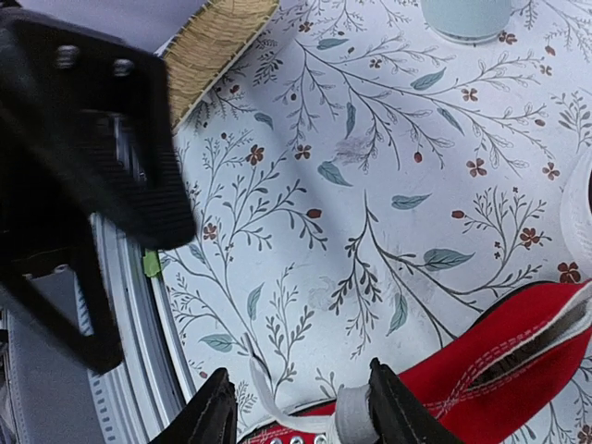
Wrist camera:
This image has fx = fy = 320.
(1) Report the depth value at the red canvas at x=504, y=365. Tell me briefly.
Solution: The red canvas at x=504, y=365 sits about 0.112 metres away.
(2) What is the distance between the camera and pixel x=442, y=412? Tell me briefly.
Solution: Roughly 0.108 metres from the viewpoint.
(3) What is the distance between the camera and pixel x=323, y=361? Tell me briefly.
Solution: I'd estimate 0.191 metres.
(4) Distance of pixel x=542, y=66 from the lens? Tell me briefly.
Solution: 0.178 metres from the camera.
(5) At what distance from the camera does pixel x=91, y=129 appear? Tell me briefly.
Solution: Depth: 0.060 metres.
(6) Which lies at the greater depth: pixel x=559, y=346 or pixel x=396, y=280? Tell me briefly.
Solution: Pixel x=396, y=280 lies farther out.
